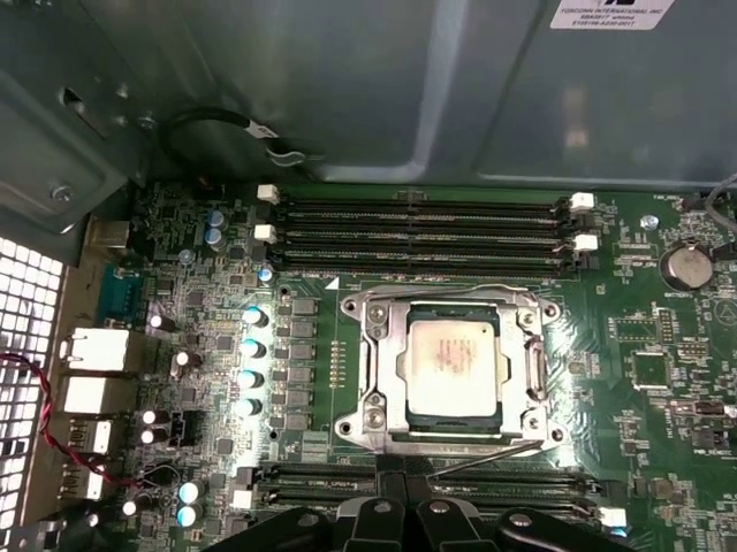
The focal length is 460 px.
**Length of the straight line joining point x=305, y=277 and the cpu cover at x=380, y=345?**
It comes to 4.9 cm.

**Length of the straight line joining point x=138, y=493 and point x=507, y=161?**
It comes to 22.0 cm.

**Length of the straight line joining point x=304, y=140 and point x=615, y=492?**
It comes to 19.5 cm.

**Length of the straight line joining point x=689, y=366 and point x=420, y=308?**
It comes to 12.6 cm.

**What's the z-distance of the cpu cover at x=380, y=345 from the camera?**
That's 20.6 cm.

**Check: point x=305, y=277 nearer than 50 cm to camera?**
Yep.

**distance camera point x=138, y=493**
It's 19.5 cm away.

